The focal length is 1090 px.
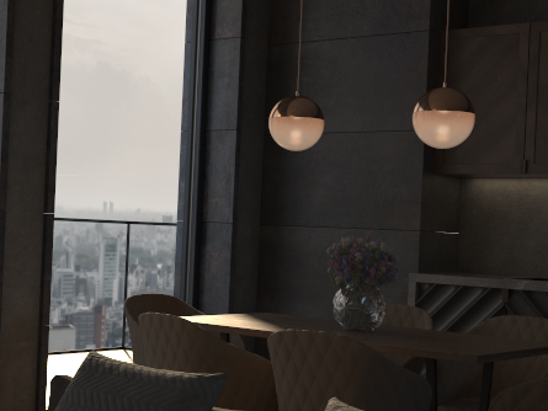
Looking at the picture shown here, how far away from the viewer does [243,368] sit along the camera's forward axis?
3977mm

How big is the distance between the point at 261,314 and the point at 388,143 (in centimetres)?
200

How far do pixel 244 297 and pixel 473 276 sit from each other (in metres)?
1.54

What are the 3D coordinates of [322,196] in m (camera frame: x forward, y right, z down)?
(6.99, 0.30, -0.06)

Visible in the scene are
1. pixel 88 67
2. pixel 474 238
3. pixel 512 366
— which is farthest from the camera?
pixel 474 238

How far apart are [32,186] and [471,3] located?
306 cm

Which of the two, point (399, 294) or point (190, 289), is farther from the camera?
point (190, 289)

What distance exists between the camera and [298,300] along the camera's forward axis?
7057 mm

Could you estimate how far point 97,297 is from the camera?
644cm

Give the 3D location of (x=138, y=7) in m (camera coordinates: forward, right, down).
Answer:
(6.68, -0.83, -1.22)

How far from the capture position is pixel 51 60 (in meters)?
5.75

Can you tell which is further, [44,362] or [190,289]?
[190,289]

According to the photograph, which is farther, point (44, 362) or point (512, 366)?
point (44, 362)

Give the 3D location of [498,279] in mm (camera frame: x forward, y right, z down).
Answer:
(6133, 1235, 414)

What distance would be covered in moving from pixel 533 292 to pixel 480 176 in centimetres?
98

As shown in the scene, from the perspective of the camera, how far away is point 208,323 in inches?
176

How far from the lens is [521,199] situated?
22.0 feet

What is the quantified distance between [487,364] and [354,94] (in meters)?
2.86

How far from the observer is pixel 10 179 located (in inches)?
218

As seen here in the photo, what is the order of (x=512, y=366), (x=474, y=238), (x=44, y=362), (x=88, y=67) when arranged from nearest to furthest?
(x=512, y=366) → (x=44, y=362) → (x=88, y=67) → (x=474, y=238)

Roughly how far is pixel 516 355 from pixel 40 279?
2.73m

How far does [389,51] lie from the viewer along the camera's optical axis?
6.74 meters

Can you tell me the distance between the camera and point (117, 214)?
21.5 ft
